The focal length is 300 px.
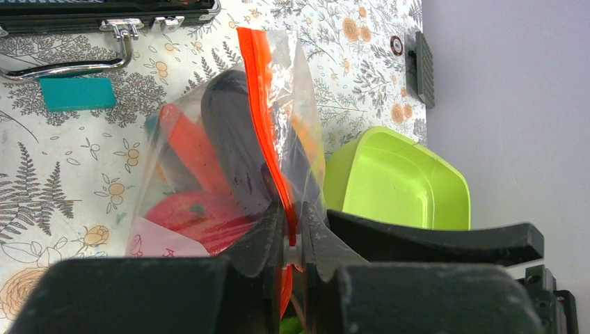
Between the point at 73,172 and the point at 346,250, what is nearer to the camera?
the point at 346,250

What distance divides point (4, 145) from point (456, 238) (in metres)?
0.33

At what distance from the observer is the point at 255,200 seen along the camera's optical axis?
0.510 feet

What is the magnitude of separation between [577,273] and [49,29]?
768 millimetres

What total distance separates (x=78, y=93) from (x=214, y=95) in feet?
0.56

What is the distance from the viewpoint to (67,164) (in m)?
0.26

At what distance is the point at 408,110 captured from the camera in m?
0.61

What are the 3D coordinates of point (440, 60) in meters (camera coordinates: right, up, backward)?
(0.327, 0.248, -0.673)

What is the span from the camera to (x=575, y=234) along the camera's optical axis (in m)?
0.50

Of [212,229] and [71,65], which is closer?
[212,229]

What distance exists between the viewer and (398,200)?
0.56 metres

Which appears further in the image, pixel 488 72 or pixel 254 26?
pixel 488 72

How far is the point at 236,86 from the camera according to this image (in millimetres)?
156

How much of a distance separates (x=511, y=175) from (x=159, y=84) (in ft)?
2.03

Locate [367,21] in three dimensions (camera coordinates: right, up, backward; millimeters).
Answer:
(128, 271, -540)

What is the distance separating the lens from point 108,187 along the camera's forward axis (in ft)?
0.90

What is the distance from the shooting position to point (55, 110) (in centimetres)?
24.8
